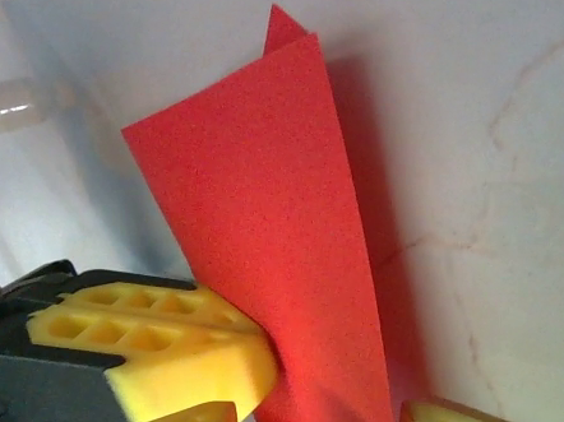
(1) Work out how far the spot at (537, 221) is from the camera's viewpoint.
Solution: approximately 6.0 cm
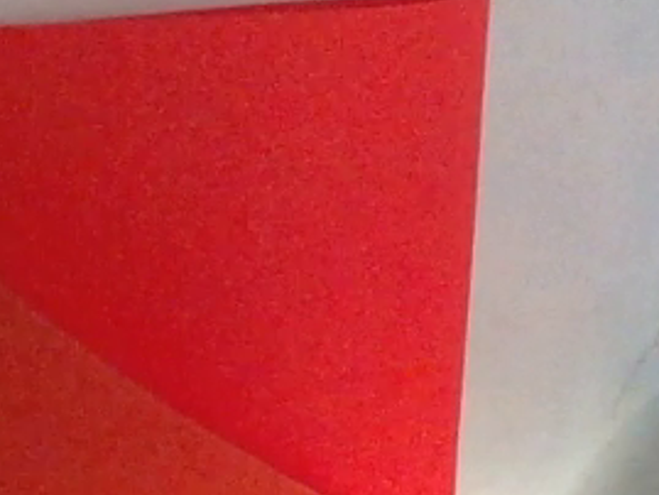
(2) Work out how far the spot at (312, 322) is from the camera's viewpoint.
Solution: approximately 8.4 cm
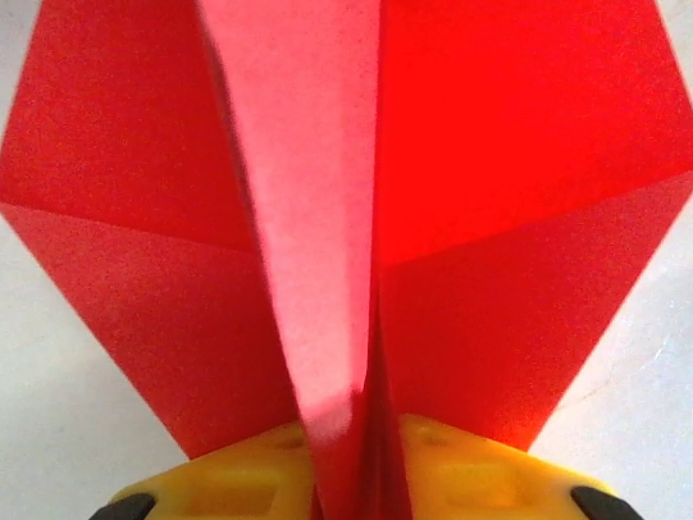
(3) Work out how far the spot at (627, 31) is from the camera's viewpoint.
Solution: approximately 6.3 cm
